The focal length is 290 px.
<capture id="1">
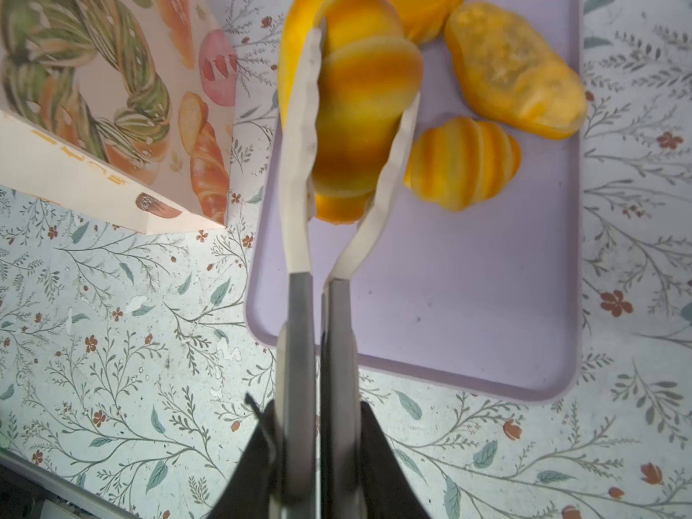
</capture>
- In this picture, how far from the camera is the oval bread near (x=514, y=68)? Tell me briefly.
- Close to 23.6 centimeters.
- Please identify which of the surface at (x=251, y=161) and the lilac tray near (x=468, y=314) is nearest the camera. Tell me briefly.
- The nearer one is the lilac tray near (x=468, y=314).
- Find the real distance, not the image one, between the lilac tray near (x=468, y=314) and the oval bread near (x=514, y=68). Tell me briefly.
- roughly 18.5 centimeters
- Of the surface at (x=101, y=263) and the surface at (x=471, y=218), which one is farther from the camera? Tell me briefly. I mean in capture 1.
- That would be the surface at (x=101, y=263).
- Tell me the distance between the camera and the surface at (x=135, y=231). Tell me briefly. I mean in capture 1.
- 32.7 centimeters from the camera.
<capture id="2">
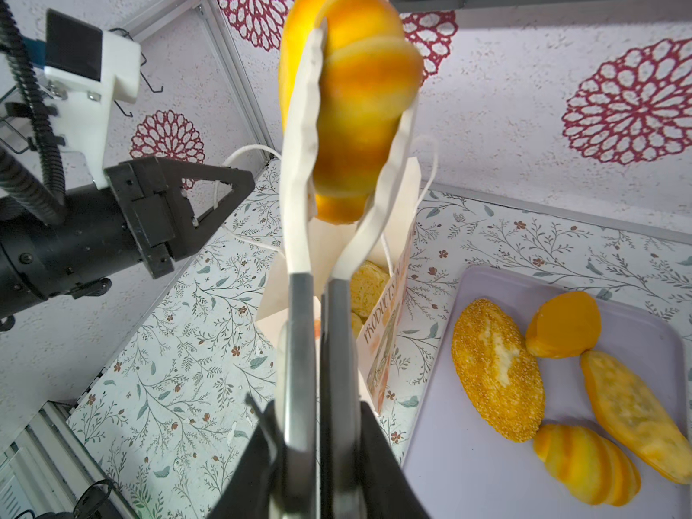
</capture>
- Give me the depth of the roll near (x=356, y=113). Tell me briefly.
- I'd estimate 9.6 centimeters.
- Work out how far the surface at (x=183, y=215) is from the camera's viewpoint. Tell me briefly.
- Roughly 19.1 centimeters from the viewpoint.
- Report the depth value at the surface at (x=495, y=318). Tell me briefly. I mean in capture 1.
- 24.4 centimeters, roughly.
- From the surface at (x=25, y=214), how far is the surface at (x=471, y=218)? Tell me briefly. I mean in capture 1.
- Somewhere around 57.4 centimeters.
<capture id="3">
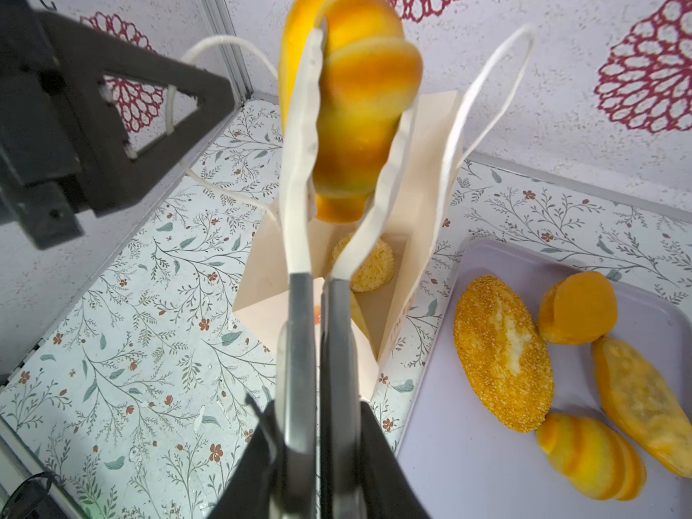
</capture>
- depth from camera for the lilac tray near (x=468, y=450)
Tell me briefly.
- Maybe 35.7 centimeters.
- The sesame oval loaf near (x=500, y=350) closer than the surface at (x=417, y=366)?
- yes
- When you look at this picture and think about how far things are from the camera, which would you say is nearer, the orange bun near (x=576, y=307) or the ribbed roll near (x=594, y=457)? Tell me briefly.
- It's the ribbed roll.
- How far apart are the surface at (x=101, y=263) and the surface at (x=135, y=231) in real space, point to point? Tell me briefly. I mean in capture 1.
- 5.9 centimeters or so.
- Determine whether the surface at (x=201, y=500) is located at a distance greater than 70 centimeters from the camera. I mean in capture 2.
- no
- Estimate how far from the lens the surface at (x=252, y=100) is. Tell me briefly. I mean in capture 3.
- I'd estimate 66.0 centimeters.
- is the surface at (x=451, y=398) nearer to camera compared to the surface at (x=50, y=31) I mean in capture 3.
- no
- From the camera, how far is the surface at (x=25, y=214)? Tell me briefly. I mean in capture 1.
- Roughly 37.0 centimeters from the viewpoint.
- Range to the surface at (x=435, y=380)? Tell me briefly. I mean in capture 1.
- Maybe 23.6 centimeters.
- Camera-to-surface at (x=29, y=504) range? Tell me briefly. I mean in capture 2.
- The depth is 43.0 centimeters.
